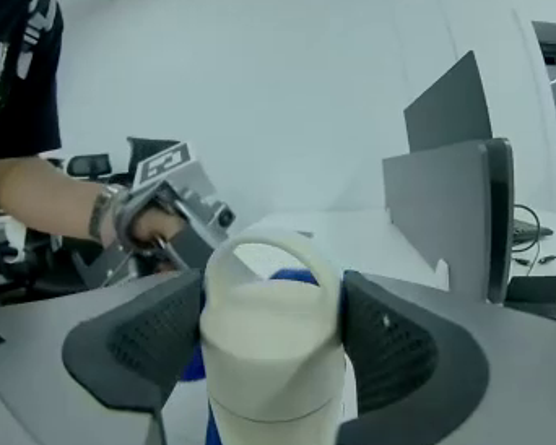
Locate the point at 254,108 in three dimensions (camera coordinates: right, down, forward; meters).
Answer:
(-0.135, -0.658, 1.316)

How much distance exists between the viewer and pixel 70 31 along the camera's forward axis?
157.0 cm

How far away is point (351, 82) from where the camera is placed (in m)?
1.152

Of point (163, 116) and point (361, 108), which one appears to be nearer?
point (361, 108)

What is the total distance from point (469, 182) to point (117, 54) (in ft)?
7.777

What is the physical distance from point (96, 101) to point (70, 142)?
0.532 m

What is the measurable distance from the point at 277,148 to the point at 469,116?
39.69 inches

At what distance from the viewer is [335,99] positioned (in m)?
1.198

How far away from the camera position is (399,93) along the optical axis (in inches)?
43.64

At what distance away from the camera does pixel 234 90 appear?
4.330 feet

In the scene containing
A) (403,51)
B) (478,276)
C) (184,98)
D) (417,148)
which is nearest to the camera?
(478,276)

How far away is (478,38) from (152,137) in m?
2.198

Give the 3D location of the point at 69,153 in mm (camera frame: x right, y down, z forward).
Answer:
(-1997, -543, 1845)

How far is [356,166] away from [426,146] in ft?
1.618

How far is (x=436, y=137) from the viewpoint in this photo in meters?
0.677

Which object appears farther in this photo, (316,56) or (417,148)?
(316,56)

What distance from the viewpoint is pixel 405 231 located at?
701 millimetres

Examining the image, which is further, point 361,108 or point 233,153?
point 233,153

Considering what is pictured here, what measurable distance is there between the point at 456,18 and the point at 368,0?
532 millimetres

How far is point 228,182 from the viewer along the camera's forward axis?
1463 millimetres

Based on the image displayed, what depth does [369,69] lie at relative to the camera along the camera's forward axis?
111.1 centimetres

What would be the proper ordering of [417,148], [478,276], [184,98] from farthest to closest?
1. [184,98]
2. [417,148]
3. [478,276]

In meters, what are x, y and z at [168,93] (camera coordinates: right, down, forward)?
(-0.767, -0.860, 1.439)
